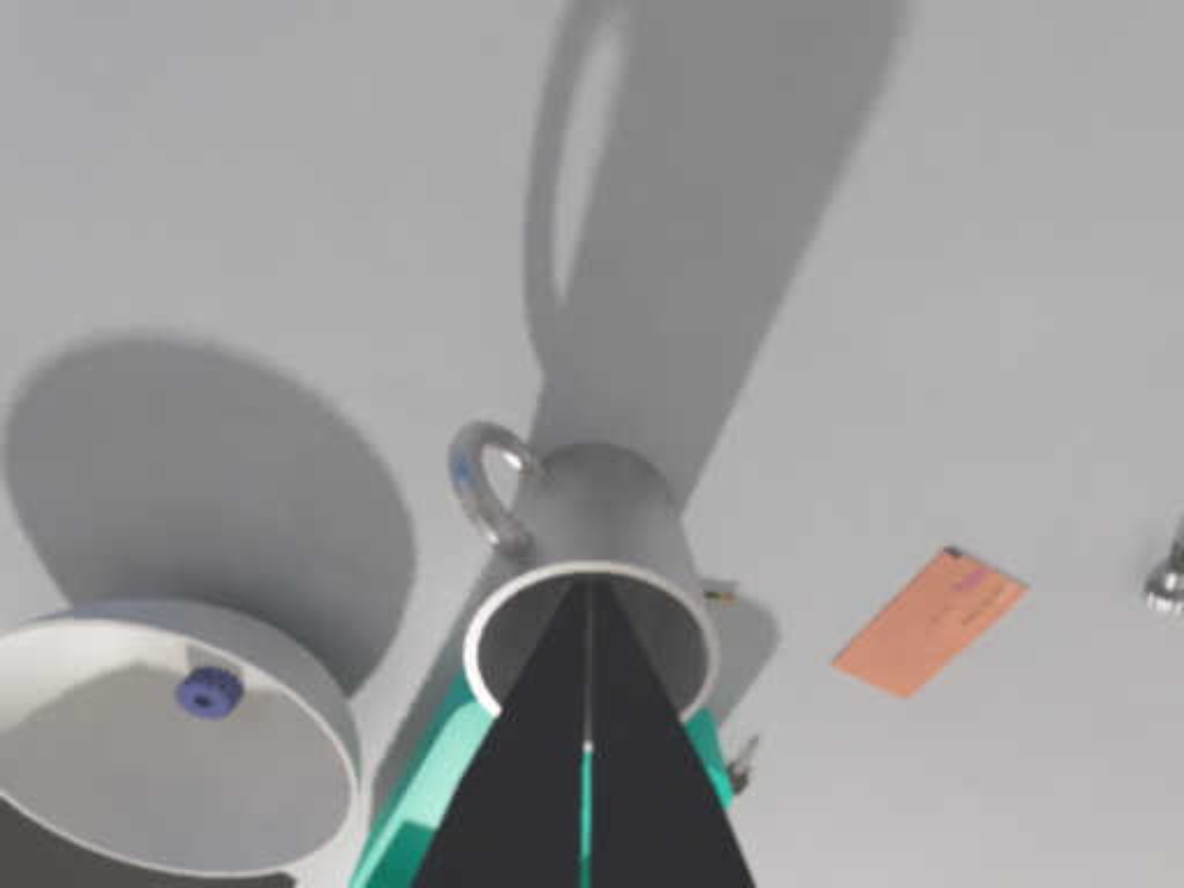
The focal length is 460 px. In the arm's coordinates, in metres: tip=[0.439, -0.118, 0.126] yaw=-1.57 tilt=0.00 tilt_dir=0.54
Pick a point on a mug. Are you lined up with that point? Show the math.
Mug: at (581, 530)
Spot straight below the gripper: (594, 434)
Error right in the image ≈ -0.003 m
Error up in the image ≈ -0.004 m
Image right, in the arm's axes = (cos(yaw), sin(yaw)) = (cos(-1.57), sin(-1.57)) = (0.001, -1.000)
Image up, in the arm's axes = (-sin(yaw), cos(yaw)) = (1.000, 0.001)
Move = error right × image right + error up × image up = -0.003 × (0.001, -1.000) + (-0.004) × (1.000, 0.001) = (-0.004, 0.003) m
Goal = tip + move = (0.439, -0.118) + (-0.004, 0.003) = (0.435, -0.115) m
Length of the move = √((-0.004)² + 0.003²) = 0.005 m
Lined up (within 0.02 m)? 0.005 < 0.02, so yes
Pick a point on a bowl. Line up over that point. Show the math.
Bowl: at (163, 764)
Spot straight below the gripper: (594, 434)
Error right in the image ≈ -0.238 m
Error up in the image ≈ -0.197 m
Image right, in the arm's axes = (cos(yaw), sin(yaw)) = (cos(-1.57), sin(-1.57)) = (0.001, -1.000)
Image up, in the arm's axes = (-sin(yaw), cos(yaw)) = (1.000, 0.001)
Move = error right × image right + error up × image up = -0.238 × (0.001, -1.000) + (-0.197) × (1.000, 0.001) = (-0.197, 0.238) m
Goal = tip + move = (0.439, -0.118) + (-0.197, 0.238) = (0.242, 0.120) m
Length of the move = √((-0.197)² + 0.238²) = 0.309 m
Already lined up (within 0.02 m)? 0.309 ≥ 0.02, so no
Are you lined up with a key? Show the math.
Key: at (738, 768)
Spot straight below the gripper: (594, 434)
Error right in the image ≈ 0.090 m
Error up in the image ≈ -0.212 m
Image right, in the arm's axes = (cos(yaw), sin(yaw)) = (cos(-1.57), sin(-1.57)) = (0.001, -1.000)
Image up, in the arm's axes = (-sin(yaw), cos(yaw)) = (1.000, 0.001)
Move = error right × image right + error up × image up = 0.090 × (0.001, -1.000) + (-0.212) × (1.000, 0.001) = (-0.212, -0.090) m
Goal = tip + move = (0.439, -0.118) + (-0.212, -0.090) = (0.227, -0.208) m
Length of the move = √((-0.212)² + (-0.090)²) = 0.230 m
Lined up (within 0.02 m)? 0.230 ≥ 0.02, so no
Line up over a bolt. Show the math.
Bolt: at (1168, 581)
Spot straight below the gripper: (594, 434)
Error right in the image ≈ 0.265 m
Error up in the image ≈ -0.065 m
Image right, in the arm's axes = (cos(yaw), sin(yaw)) = (cos(-1.57), sin(-1.57)) = (0.001, -1.000)
Image up, in the arm's axes = (-sin(yaw), cos(yaw)) = (1.000, 0.001)
Move = error right × image right + error up × image up = 0.265 × (0.001, -1.000) + (-0.065) × (1.000, 0.001) = (-0.065, -0.265) m
Goal = tip + move = (0.439, -0.118) + (-0.065, -0.265) = (0.374, -0.383) m
Length of the move = √((-0.065)² + (-0.265)²) = 0.273 m
Already lined up (within 0.02 m)? 0.273 ≥ 0.02, so no
